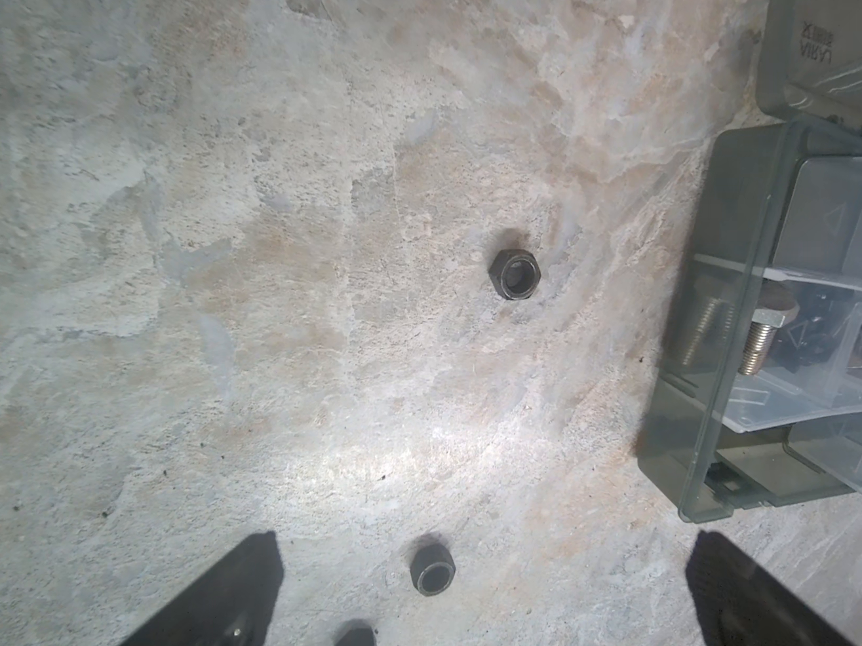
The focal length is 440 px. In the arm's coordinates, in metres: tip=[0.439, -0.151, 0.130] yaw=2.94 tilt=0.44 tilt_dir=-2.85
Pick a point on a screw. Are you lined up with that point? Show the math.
Screw: pixel (760, 341)
Spot straight below the gripper: (380, 353)
Error right in the picture ≈ 0.208 m
Error up in the picture ≈ -0.013 m (measured parallel to the ground, though from here the point appears above the landing spot)
Picture right, in the arm's axes = (cos(yaw), sin(yaw)) = (cos(2.94), sin(2.94)) = (-0.980, 0.200)
Picture up, in the arm's axes = (-sin(yaw), cos(yaw)) = (-0.200, -0.980)
Move = error right × picture right + error up × picture up = 0.208 × (-0.980, 0.200) + (-0.013) × (-0.200, -0.980) = (-0.201, 0.054) m
Target = tip + move = (0.439, -0.151) + (-0.201, 0.054) = (0.238, -0.097) m
Distance to move = √((-0.201)² + 0.054²) = 0.208 m
Lined up (within 0.02 m)? 0.208 ≥ 0.02, so no
